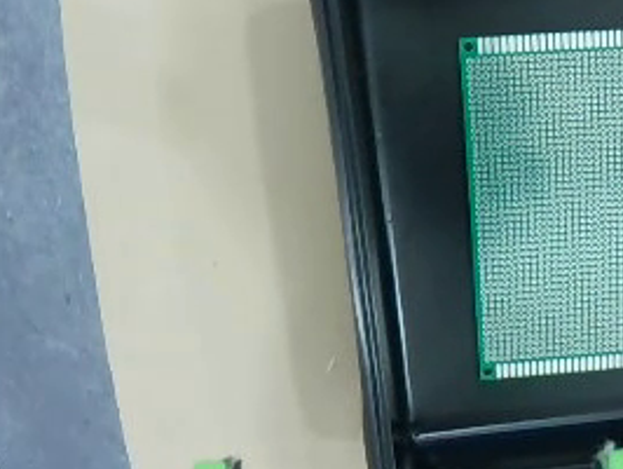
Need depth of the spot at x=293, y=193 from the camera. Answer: 11.3 inches
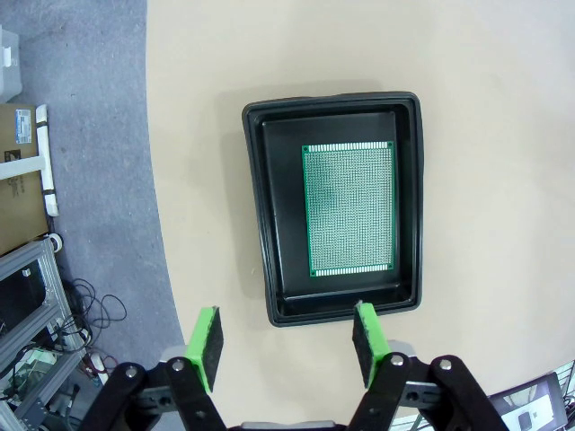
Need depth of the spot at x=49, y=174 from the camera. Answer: 42.4 inches
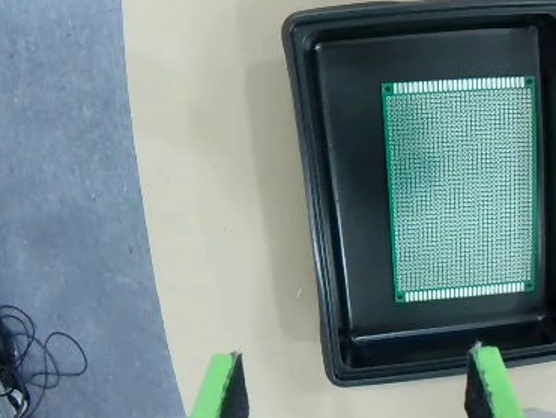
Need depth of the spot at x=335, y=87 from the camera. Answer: 10.4 inches
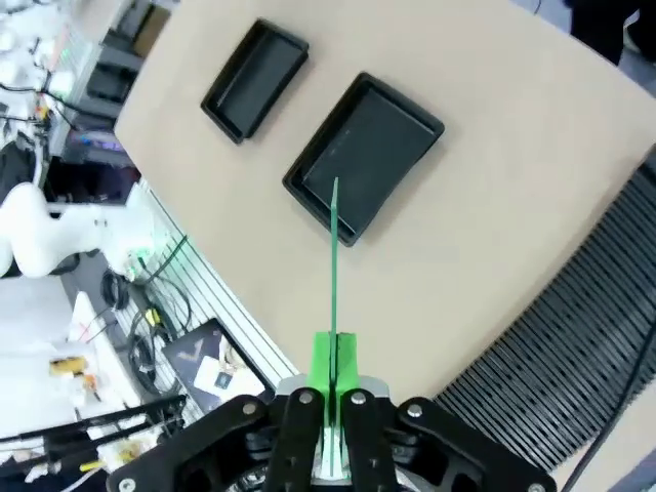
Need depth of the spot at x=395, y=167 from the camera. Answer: 17.6 inches
